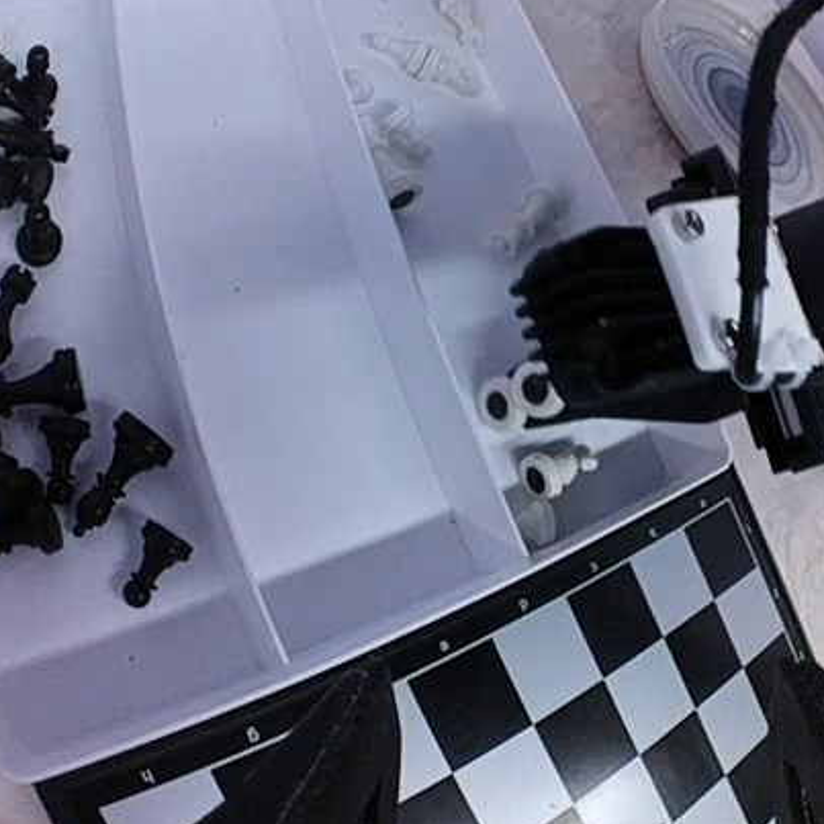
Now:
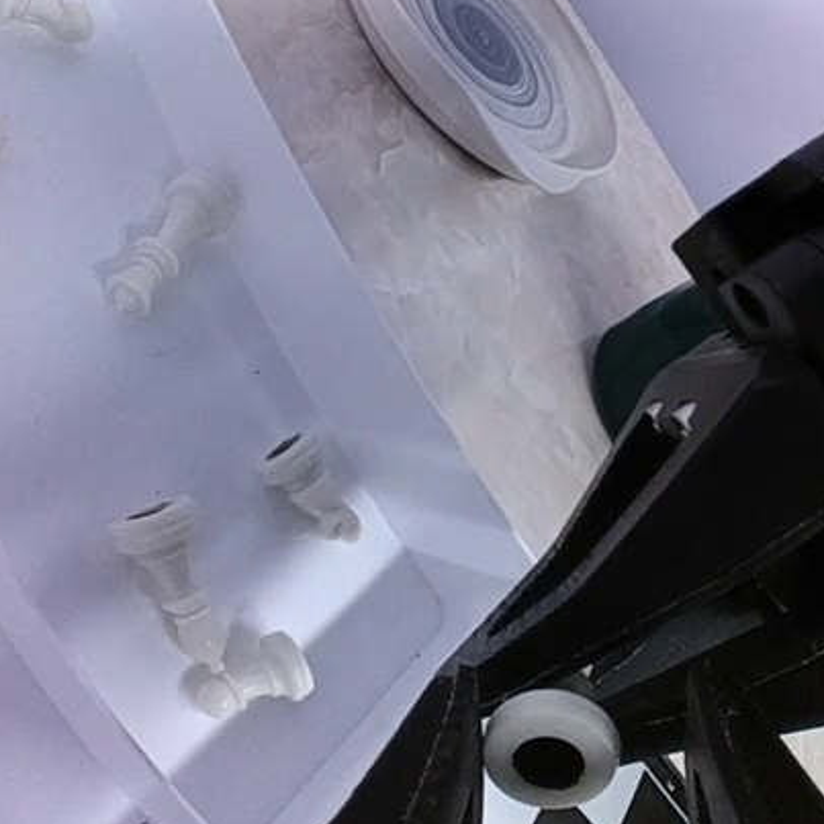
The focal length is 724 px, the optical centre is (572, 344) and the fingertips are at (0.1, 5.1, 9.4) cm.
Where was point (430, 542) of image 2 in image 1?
[662, 426]
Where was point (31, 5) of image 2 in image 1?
[445, 74]
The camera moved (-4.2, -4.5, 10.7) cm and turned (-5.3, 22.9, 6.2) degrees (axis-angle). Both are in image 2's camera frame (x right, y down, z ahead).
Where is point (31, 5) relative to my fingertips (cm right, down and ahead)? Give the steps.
In image 1: (445, 74)
Lens distortion: too large to triangulate
Depth by eye ≈ 13.7 cm
Right of the camera ≈ -14.2 cm
Down from the camera ≈ -8.9 cm
Offset = (right, down, depth) - fingertips = (-14.2, -8.9, 13.7) - (0.1, 5.1, 9.4) = (-14.3, -14.0, 4.3) cm
Would closing now pinch that exact spot? no
